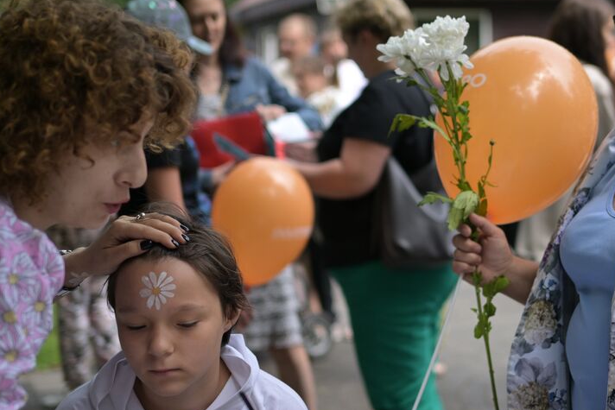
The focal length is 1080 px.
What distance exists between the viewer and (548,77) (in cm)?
277

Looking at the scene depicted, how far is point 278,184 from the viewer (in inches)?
174

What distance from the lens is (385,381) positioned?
408cm

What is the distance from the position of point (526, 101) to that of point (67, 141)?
1.45m

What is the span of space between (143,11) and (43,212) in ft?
8.59

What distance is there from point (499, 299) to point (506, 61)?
7.06 meters

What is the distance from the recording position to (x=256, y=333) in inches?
186

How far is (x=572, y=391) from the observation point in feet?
8.22

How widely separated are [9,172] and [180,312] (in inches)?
29.5

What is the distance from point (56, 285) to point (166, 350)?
63 cm

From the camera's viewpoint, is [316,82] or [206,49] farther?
[316,82]

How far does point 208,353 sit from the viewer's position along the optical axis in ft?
7.59

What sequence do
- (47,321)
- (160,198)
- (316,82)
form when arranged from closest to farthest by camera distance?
(47,321) < (160,198) < (316,82)

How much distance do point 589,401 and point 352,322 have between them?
1830 mm

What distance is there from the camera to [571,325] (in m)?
2.46

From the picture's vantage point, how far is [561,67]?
111 inches

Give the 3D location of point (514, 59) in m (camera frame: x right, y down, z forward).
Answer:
(0.55, -0.39, 2.83)

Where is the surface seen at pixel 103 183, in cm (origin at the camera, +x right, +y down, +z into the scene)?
(-31, -3, 171)

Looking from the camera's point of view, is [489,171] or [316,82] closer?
[489,171]

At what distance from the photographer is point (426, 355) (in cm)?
411

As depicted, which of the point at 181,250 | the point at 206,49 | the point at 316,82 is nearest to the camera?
the point at 181,250

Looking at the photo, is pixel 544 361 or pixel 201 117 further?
pixel 201 117

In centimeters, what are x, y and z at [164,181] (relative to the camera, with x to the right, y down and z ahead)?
(-46, -8, 356)
